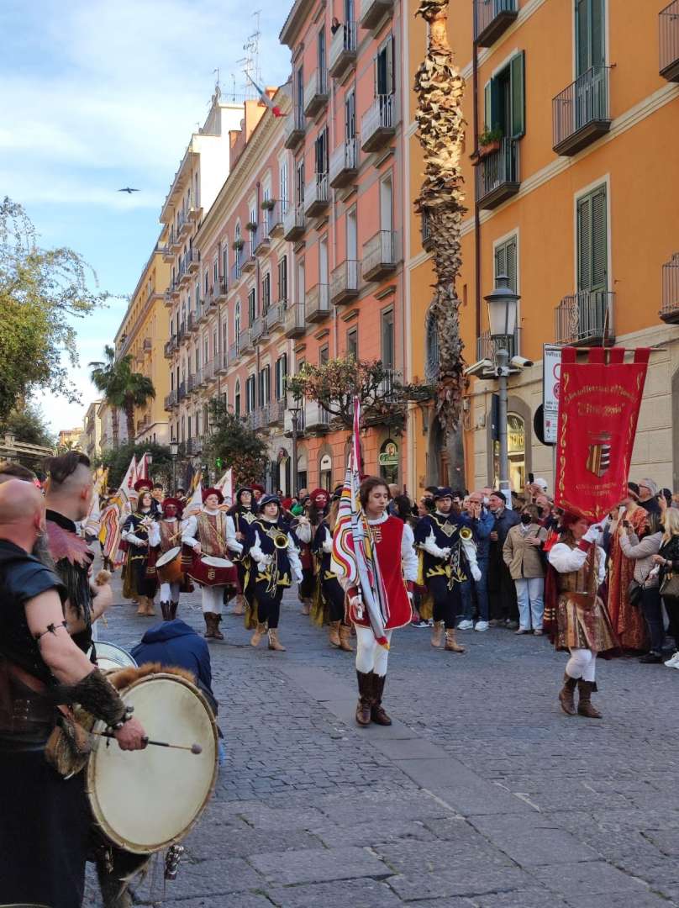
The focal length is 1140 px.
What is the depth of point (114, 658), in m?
5.238
